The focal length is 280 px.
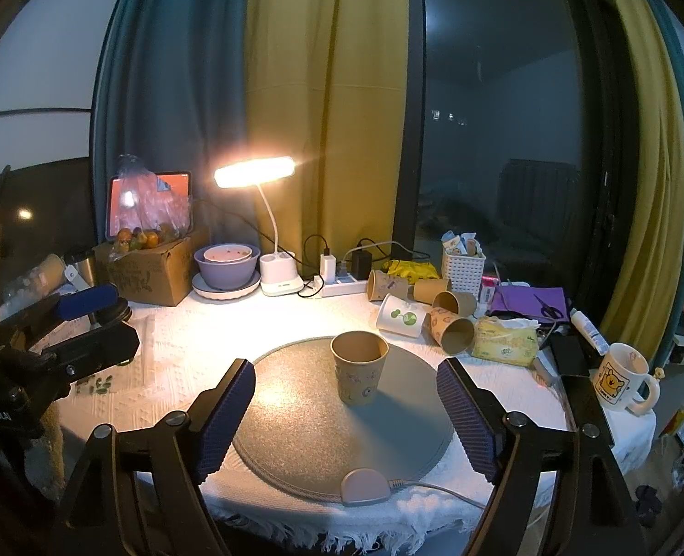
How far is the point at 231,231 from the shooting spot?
2.288 ft

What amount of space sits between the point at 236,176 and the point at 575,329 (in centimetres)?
74.5

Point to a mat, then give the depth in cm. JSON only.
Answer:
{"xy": [304, 434], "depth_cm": 30.3}

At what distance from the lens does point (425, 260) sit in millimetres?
735

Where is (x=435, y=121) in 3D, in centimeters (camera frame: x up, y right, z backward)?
(43.1, 25.3, -66.1)

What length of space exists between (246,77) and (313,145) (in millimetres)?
234

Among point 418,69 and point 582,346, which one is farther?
point 418,69

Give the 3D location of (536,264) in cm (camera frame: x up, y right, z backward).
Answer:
(5.7, 76.4, -92.4)

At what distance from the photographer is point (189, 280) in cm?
61.9

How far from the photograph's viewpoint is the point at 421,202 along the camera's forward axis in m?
0.75

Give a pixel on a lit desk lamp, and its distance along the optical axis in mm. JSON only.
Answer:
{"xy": [258, 172], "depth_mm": 485}

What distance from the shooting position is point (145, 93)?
497mm

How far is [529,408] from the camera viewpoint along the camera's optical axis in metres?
0.32

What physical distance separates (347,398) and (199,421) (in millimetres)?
303

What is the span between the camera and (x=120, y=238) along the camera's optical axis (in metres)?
0.47

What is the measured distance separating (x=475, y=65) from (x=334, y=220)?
661 mm

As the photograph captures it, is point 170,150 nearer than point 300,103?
No

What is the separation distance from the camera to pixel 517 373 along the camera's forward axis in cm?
39.2

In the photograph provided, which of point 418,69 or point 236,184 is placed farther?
point 418,69
